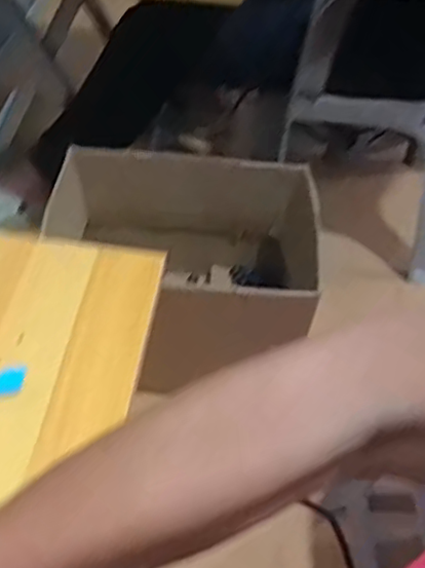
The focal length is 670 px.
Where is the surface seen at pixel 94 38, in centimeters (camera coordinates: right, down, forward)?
(-22.4, -45.6, 128.7)

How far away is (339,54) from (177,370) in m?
0.468

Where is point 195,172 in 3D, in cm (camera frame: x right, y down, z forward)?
(-2.8, -16.5, 102.5)

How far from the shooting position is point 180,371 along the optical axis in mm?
929

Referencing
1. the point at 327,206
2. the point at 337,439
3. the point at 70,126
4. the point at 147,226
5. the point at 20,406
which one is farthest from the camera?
the point at 70,126

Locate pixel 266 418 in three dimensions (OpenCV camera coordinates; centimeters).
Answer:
(1.8, 4.5, 22.3)

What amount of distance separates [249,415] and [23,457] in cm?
17.7

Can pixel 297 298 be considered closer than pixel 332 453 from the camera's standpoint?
No

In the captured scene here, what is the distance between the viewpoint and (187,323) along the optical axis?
87.4 cm

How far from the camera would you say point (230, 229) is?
1.090 meters

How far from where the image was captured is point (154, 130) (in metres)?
1.413

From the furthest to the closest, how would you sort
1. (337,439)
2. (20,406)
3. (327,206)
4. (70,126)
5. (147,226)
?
1. (70,126)
2. (327,206)
3. (147,226)
4. (20,406)
5. (337,439)

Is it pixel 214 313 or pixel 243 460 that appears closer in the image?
pixel 243 460

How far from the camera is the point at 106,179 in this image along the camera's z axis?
1.041 metres

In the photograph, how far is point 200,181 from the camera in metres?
1.032

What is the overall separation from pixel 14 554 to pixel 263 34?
1.023 metres

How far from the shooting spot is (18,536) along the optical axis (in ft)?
0.709

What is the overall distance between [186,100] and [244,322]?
634 millimetres

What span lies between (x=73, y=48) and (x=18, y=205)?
0.364m

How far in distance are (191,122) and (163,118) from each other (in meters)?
0.057

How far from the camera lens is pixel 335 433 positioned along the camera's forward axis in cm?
21.8

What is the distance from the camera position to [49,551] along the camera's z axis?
8.48 inches

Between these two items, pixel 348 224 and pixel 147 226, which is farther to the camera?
pixel 348 224
